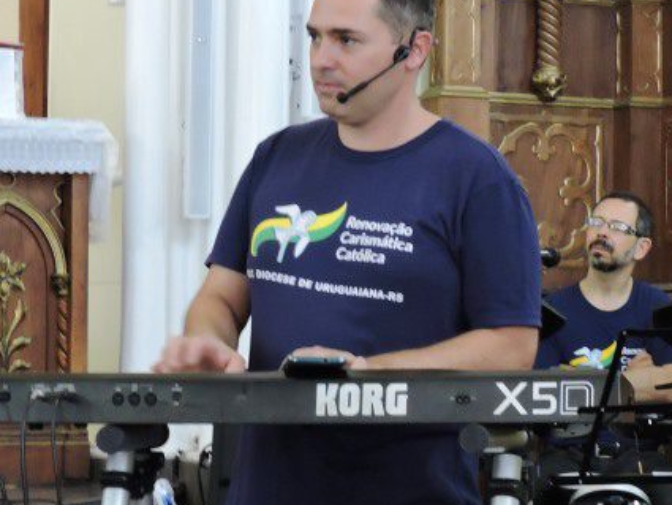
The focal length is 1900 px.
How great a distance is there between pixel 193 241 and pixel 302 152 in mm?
3157

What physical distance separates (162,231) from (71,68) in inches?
80.8

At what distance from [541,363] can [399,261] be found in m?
3.25

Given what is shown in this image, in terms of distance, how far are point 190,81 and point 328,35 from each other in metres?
3.20

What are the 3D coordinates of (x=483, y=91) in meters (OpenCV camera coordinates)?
(0.54, -0.60, 7.00)

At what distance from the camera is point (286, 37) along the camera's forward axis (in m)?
6.02

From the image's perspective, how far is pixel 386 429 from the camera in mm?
2671

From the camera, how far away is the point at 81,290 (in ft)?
18.7

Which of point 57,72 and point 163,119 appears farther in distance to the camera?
point 57,72

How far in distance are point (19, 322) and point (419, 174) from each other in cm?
310

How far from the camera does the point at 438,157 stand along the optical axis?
9.07 feet

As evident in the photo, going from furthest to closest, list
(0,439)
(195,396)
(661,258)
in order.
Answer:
(661,258), (0,439), (195,396)

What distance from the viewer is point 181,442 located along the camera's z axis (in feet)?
18.9

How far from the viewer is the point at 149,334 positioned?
5994mm

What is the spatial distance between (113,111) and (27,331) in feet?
6.10

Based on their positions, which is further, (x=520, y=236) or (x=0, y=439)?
(x=0, y=439)

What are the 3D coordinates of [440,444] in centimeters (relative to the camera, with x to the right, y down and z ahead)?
(15, 27, 268)

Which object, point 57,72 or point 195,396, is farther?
point 57,72

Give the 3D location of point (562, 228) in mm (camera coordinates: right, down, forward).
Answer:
(855, -90, 7139)

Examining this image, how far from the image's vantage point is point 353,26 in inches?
110

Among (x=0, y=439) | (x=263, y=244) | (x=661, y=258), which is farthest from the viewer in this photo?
(x=661, y=258)

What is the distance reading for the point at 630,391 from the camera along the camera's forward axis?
2.88 meters

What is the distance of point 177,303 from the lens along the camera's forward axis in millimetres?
5994
